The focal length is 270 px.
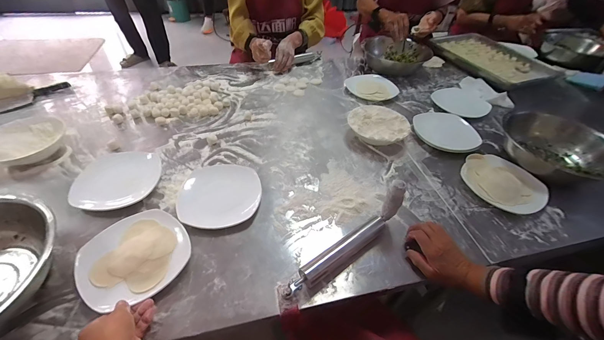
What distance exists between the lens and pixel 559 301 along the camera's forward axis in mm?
386

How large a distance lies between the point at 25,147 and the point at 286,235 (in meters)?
0.680

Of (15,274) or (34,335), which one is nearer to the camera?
(34,335)

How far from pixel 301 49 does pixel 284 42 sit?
0.116 m

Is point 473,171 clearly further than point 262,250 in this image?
Yes

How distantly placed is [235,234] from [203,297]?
0.435ft

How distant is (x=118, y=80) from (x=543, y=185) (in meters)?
1.381

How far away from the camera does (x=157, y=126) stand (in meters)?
0.805

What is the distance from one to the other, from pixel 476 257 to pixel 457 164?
0.279 m

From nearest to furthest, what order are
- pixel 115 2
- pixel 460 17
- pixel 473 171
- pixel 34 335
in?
pixel 34 335
pixel 473 171
pixel 460 17
pixel 115 2

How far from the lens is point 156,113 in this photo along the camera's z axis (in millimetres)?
828

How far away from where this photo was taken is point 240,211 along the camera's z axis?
591 millimetres

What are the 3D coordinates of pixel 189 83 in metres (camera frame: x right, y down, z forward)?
(-0.406, -0.310, 0.976)

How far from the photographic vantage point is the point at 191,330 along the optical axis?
437 mm

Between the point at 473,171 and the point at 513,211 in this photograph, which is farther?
the point at 473,171

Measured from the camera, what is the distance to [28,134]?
0.697 metres

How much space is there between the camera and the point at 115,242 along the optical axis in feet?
1.708

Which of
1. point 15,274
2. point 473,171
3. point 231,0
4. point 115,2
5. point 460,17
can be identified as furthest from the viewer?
point 115,2

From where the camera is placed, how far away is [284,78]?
1058 mm

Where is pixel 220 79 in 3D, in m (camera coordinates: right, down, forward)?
(-0.316, -0.350, 1.047)

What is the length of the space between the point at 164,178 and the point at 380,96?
0.738 m

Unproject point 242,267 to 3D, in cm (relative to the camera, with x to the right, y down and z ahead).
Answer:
(-11.4, 18.5, 51.7)

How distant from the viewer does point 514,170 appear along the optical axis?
736 mm
